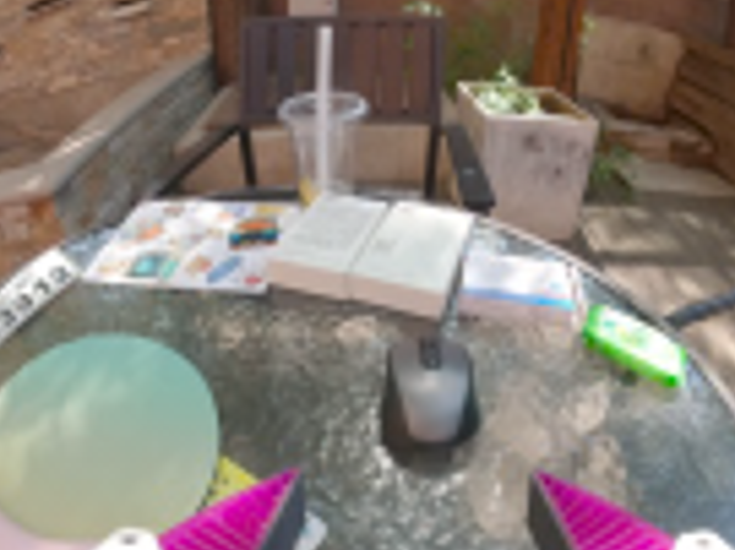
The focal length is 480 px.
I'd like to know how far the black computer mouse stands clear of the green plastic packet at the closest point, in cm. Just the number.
10.7

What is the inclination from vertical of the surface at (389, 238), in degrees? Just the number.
90

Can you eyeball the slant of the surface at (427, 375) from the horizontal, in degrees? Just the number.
5

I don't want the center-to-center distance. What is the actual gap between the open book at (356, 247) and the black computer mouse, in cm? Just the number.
4.7

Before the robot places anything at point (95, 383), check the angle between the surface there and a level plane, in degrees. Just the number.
2

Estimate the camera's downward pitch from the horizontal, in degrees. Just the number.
38

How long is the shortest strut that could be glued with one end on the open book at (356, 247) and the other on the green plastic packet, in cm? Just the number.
10.4

